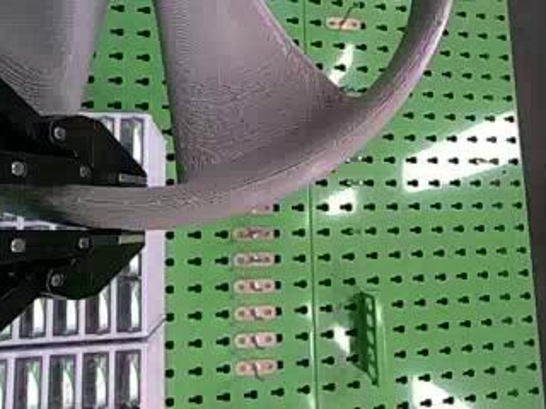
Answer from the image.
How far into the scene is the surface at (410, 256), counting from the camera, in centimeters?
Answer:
74 cm
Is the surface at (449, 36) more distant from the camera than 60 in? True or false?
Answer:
false
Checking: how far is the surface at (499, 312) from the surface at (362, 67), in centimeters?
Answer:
60 cm
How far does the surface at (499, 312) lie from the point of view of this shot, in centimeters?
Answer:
74 cm
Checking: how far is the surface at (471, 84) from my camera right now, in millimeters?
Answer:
800 mm
